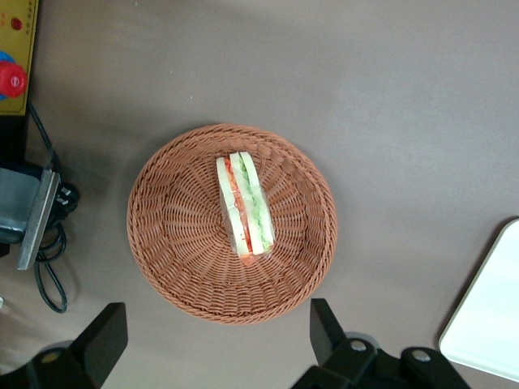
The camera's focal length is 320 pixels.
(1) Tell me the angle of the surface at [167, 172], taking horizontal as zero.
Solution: 61 degrees
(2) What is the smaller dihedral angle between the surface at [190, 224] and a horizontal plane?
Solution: 4 degrees
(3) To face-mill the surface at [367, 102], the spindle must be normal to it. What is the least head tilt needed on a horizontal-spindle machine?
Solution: 90 degrees
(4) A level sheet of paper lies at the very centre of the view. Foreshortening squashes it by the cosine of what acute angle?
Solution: 14 degrees
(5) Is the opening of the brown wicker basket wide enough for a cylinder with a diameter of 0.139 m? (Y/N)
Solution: Y
